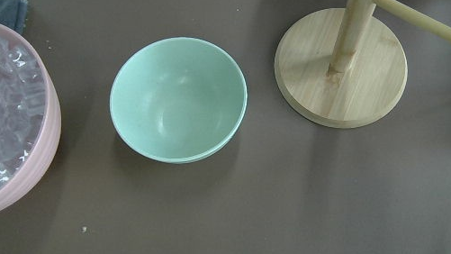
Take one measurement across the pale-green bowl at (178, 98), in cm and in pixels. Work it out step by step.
Physical size ≈ 13.3 cm
Edge pixels: (110, 100), (246, 100)
Size in pixels = 246 − 110 = 136 px
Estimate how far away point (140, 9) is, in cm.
50.9
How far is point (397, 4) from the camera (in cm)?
33.1
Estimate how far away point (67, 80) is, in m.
0.48
